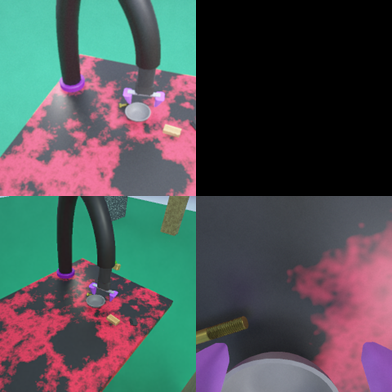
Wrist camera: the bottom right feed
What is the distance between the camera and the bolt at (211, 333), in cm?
approximately 13.3 centimeters
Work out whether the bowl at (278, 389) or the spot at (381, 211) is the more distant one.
the bowl at (278, 389)
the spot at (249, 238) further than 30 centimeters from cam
no
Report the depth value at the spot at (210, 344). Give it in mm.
approximately 149 millimeters
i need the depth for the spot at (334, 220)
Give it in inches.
approximately 4.4 inches
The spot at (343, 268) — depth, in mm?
approximately 123 millimeters
